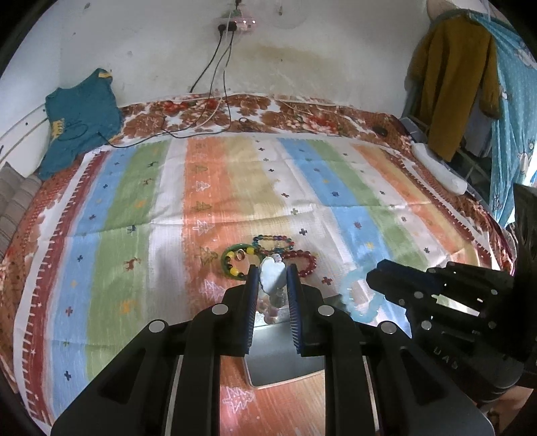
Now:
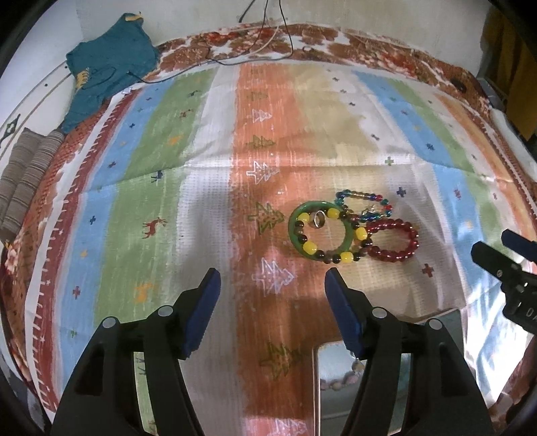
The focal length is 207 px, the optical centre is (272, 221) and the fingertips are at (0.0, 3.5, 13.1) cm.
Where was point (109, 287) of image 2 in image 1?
[99, 306]
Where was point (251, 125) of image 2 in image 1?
[195, 193]
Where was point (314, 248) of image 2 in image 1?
[237, 271]
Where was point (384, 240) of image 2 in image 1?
[288, 264]
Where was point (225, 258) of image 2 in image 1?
[181, 281]
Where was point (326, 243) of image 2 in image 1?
[246, 268]
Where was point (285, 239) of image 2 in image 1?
[219, 268]
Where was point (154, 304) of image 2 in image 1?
[136, 313]
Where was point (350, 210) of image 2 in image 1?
[262, 248]
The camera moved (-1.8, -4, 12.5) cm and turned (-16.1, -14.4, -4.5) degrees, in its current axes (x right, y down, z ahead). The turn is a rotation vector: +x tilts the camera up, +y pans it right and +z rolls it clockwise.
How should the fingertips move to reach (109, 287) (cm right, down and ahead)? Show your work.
Same point in image 1: (99, 306)
Lens distortion: too large to triangulate
Depth ≈ 18.3 cm
Right of the camera ≈ -19.7 cm
Down from the camera ≈ 8.1 cm
From the fingertips = (right, down, depth) - fingertips = (-19.7, 8.1, 18.3) - (0.0, 3.5, 13.1) = (-19.7, 4.6, 5.2) cm
If I closed now, would that point be between the fingertips? no
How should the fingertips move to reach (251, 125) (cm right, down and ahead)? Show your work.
Same point in image 1: (195, 193)
Lens distortion: small
Corrected for the turn = (195, 193) rotated by (16.1, 14.4, 4.5) degrees = (251, 129)
Disparity in y = 129 - 125 = 4 px, too small to triangulate
Depth ≈ 30.9 cm
Right of the camera ≈ -3.3 cm
Down from the camera ≈ -15.6 cm
From the fingertips = (right, down, depth) - fingertips = (-3.3, -15.6, 30.9) - (0.0, 3.5, 13.1) = (-3.3, -19.1, 17.8) cm
If I closed now, would that point be between the fingertips? no
